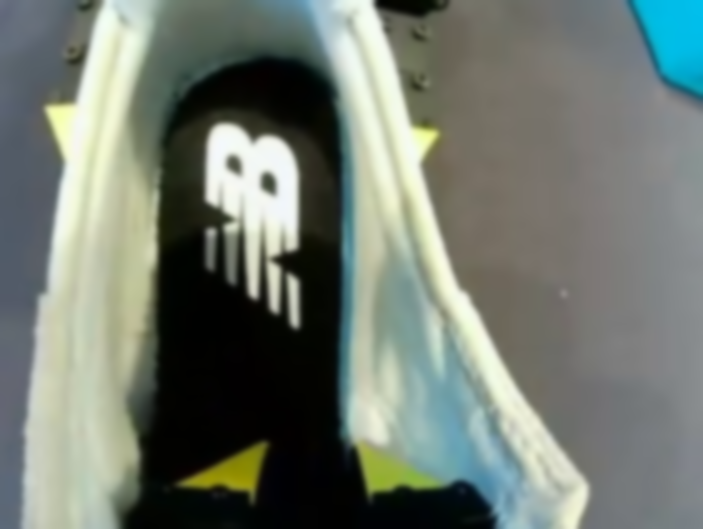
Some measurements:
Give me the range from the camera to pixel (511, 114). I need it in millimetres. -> 189 mm
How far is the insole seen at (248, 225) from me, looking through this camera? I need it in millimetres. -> 118 mm
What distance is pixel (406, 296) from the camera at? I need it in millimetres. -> 89 mm
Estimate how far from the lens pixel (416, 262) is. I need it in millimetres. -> 84 mm
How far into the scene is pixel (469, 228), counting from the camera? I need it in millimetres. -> 178 mm
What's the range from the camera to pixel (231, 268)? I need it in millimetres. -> 117 mm
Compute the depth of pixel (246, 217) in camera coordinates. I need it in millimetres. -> 118 mm
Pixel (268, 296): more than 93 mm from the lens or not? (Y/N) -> Y
